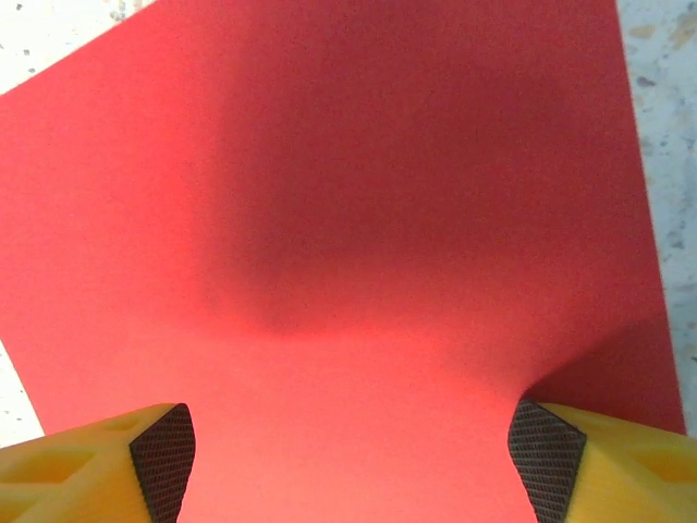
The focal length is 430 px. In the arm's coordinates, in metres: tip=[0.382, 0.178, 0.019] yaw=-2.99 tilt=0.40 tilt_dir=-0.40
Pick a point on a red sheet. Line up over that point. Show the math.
Red sheet: pixel (334, 226)
Going straight down, the gripper lands at: (371, 397)
Error right in the image ≈ -0.008 m
Error up in the image ≈ 0.042 m
Image right, in the arm's axes = (cos(yaw), sin(yaw)) = (cos(-2.99), sin(-2.99)) = (-0.989, -0.151)
Image up, in the arm's axes = (-sin(yaw), cos(yaw)) = (0.151, -0.989)
Move = error right × image right + error up × image up = -0.008 × (-0.989, -0.151) + 0.042 × (0.151, -0.989) = (0.014, -0.040) m
New position = tip + move = (0.382, 0.178) + (0.014, -0.040) = (0.396, 0.138) m
Distance to move = √(0.014² + (-0.040)²) = 0.042 m
Lined up already (within 0.02 m)? 0.042 ≥ 0.02, so no
